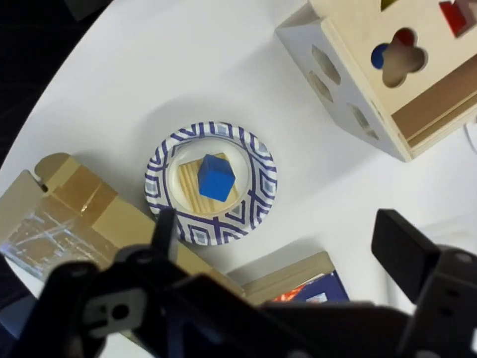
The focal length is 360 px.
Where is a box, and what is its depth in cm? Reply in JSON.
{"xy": [437, 65], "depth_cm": 28.7}
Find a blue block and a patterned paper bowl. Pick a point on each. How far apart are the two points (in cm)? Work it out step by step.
Blue block: pixel (216, 183), depth ≈ 40.7 cm
Patterned paper bowl: pixel (261, 162), depth ≈ 41.9 cm
Gap across the image ≈ 5.7 cm
Depth gap = 41.9 - 40.7 = 1.2 cm
Distance = √(gap across the image² + depth gap²) = √(5.7² + 1.2²) = 5.8 cm
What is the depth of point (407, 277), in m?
0.133
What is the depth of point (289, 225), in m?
0.478
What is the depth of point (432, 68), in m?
0.288
